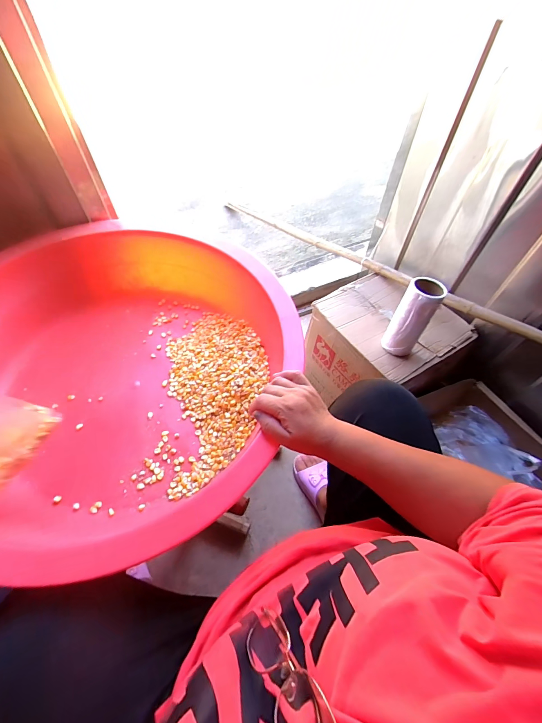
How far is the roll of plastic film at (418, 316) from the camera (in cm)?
69.7
